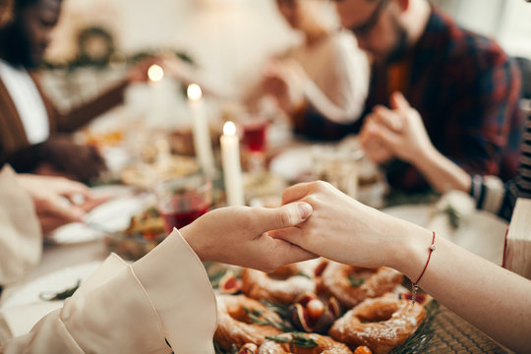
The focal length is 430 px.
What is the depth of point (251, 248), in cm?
56.0
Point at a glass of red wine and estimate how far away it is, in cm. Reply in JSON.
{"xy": [183, 200], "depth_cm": 71.8}
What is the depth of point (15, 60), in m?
1.36
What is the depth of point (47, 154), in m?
0.99
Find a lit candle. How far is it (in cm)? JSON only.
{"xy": [201, 131], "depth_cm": 98.6}
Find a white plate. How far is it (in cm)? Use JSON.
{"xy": [100, 220], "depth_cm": 80.8}
